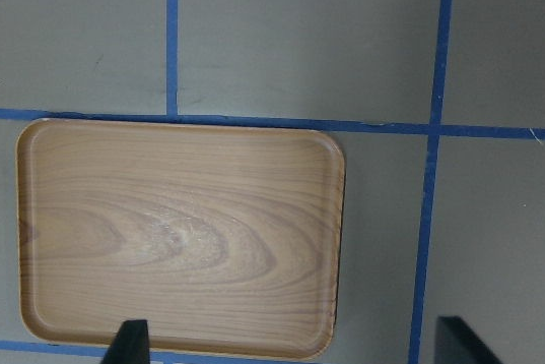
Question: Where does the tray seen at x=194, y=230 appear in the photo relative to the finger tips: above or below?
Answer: Above.

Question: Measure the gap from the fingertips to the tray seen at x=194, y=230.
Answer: 30.7 cm.

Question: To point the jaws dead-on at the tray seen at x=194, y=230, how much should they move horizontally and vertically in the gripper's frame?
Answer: 7.1 cm left, 4.3 cm down.

